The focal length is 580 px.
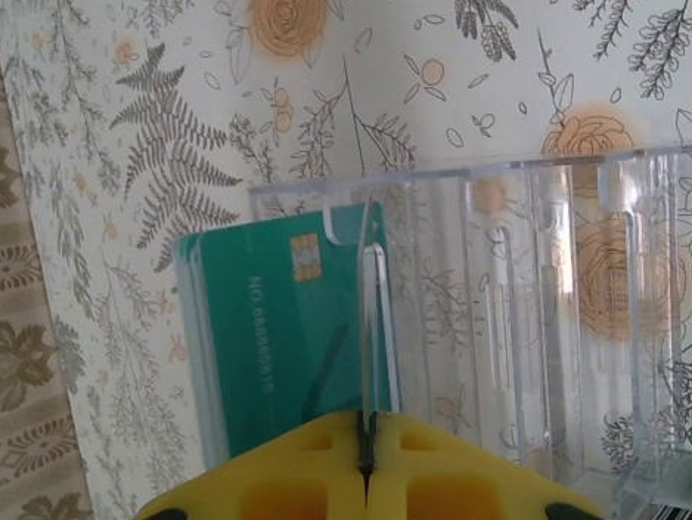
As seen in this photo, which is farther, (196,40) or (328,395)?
(196,40)

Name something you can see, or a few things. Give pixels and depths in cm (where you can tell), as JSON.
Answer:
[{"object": "teal credit card", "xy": [276, 328], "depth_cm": 13.3}, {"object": "clear acrylic rack", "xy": [571, 306]}]

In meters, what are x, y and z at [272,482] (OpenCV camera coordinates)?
(-0.009, 0.027, 0.072)

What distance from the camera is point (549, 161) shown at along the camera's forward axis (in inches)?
7.55

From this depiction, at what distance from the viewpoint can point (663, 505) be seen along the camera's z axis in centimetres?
19.3

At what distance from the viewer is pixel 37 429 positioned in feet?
1.503

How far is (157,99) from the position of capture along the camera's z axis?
30.8cm

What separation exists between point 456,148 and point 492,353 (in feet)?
0.258

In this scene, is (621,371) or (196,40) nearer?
(621,371)

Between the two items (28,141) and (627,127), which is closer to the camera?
(627,127)

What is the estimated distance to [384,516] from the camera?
6.3 cm

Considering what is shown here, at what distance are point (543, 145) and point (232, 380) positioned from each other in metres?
0.130

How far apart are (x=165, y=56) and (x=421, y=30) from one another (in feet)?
0.498

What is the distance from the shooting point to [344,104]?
23.6cm

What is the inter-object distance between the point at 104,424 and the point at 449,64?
34.9cm

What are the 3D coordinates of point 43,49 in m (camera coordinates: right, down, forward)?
(-0.196, -0.136, 0.366)

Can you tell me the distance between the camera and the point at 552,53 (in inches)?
7.23

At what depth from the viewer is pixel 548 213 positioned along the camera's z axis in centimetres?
19.6
